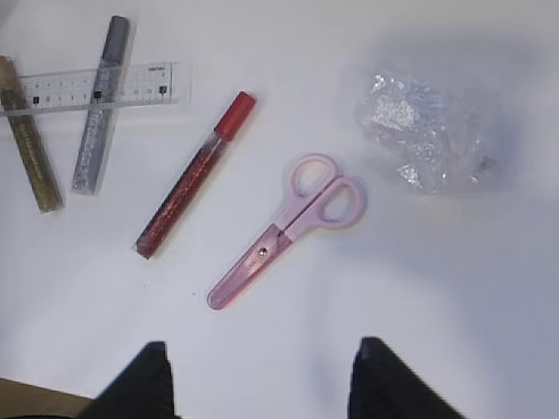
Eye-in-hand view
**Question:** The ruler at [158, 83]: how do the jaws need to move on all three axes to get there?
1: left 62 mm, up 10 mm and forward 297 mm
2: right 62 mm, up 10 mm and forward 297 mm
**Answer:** 1

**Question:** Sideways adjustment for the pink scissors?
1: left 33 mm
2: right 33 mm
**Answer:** 2

